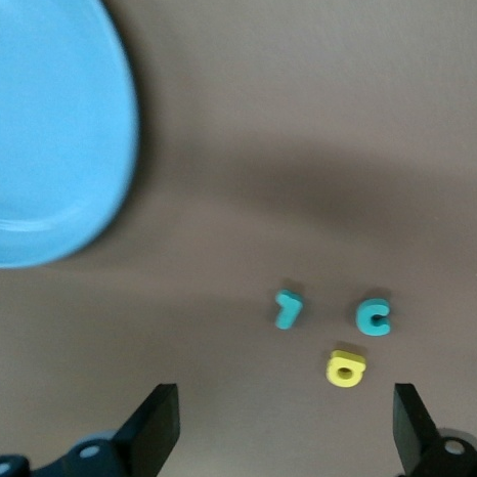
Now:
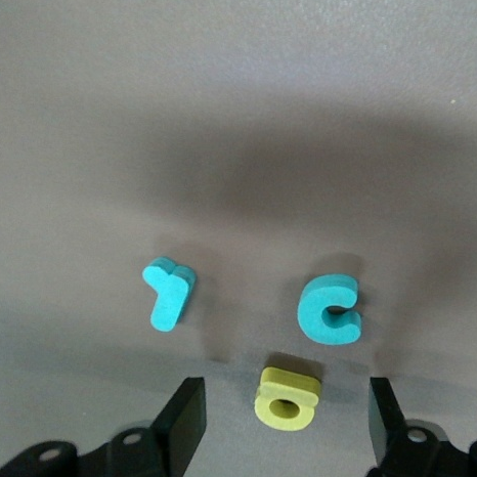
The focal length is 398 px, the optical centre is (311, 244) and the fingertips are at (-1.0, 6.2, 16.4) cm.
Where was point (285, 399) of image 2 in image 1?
[345, 367]
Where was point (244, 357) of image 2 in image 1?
[323, 344]
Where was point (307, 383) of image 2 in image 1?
[358, 358]
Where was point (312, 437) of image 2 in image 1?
[359, 391]
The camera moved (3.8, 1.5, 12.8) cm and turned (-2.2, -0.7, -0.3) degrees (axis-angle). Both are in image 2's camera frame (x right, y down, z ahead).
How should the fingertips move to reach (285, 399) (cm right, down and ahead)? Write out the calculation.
In image 1: (345, 367)
Lens distortion: small
With the camera's turn undone = (345, 367) rotated by (2.2, 0.7, 0.3) degrees = (349, 351)
Shift in x = 349 - 285 = 64 px
Pixels from centre = 349 - 311 = 38 px
Depth = (focal length × move right - pixels from centre × move ahead) / shift = (398 × 3.8 - 38 × 12.8) / 64 = (1512.4 - 486.4) / 64 = 1026 / 64 = 16.0 cm
Right of the camera = (x - centre x) × depth / focal length = (285 - 311) × 16.0 / 398 = -1.0 cm
Down from the camera = (y - centre y) × depth / focal length = (399 - 244) × 16.0 / 398 = 6.2 cm
From the fingertips = (right, down, depth) - fingertips = (-1.0, 6.2, 16.0) - (-1.0, 6.2, 16.4) = (0.0, 0.0, -0.4) cm
Between the fingers? yes
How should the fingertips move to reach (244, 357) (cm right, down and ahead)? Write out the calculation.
In image 1: (323, 344)
Lens distortion: small
With the camera's turn undone = (323, 344) rotated by (2.2, 0.7, 0.3) degrees = (327, 328)
Shift in x = 327 - 244 = 83 px
Pixels from centre = 327 - 311 = 16 px
Depth = (focal length × move right - pixels from centre × move ahead) / shift = (398 × 3.8 - 16 × 12.8) / 83 = (1512.4 - 204.8) / 83 = 1307.6 / 83 = 15.8 cm
Right of the camera = (x - centre x) × depth / focal length = (244 - 311) × 15.8 / 398 = -2.7 cm
Down from the camera = (y - centre y) × depth / focal length = (357 - 244) × 15.8 / 398 = 4.5 cm
From the fingertips = (right, down, depth) - fingertips = (-2.7, 4.5, 15.8) - (-1.0, 6.2, 16.4) = (-1.7, -1.7, -0.6) cm
Between the fingers? no
